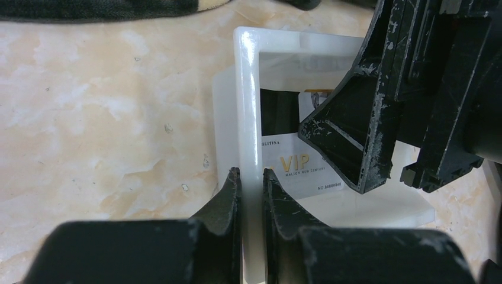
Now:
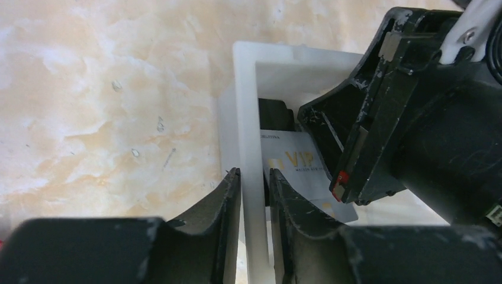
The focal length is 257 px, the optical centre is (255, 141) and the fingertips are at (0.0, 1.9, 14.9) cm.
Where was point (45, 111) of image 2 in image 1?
[109, 152]
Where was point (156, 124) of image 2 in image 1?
[202, 161]
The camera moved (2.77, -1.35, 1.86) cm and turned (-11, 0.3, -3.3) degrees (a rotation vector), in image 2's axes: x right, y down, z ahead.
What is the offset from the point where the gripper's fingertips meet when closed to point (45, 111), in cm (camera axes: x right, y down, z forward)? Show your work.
Same point in image 1: (109, 152)
Lens distortion: small
Corrected for the turn = (109, 152) rotated by (11, -0.3, 3.3) degrees = (106, 94)
Parallax in x = 106 - 45 = 61 px
Pixels from centre = 106 - 255 = -149 px
Depth = (focal length · move right - pixels from centre · move ahead) / parallax = (257 · 2.77 - (-149) · 1.86) / 61 = (711.89 - (-277.14)) / 61 = 989.03 / 61 = 16.2 cm
Right of the camera ≈ -13.5 cm
Down from the camera ≈ -2.0 cm
Offset = (right, down, depth) - fingertips = (-13.5, -2.0, 16.2) - (0.0, 1.9, 14.9) = (-13.5, -3.9, 1.3) cm
Is that point where the fingertips would close? no
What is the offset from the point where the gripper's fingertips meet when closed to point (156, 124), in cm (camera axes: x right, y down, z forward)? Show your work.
Same point in image 1: (202, 161)
Lens distortion: small
Corrected for the turn = (202, 161) rotated by (11, -0.3, 3.3) degrees = (201, 108)
Parallax in x = 201 - 156 = 45 px
Pixels from centre = 201 - 255 = -54 px
Depth = (focal length · move right - pixels from centre · move ahead) / parallax = (257 · 2.77 - (-54) · 1.86) / 45 = (711.89 - (-100.44)) / 45 = 812.33 / 45 = 18.1 cm
Right of the camera = (x - centre x) · depth / focal length = (156 - 255) · 18.1 / 257 = -7.0 cm
Down from the camera = (y - centre y) · depth / focal length = (124 - 141) · 18.1 / 257 = -1.2 cm
Offset = (right, down, depth) - fingertips = (-7.0, -1.2, 18.1) - (0.0, 1.9, 14.9) = (-7.0, -3.1, 3.2) cm
Is that point where the fingertips would close? no
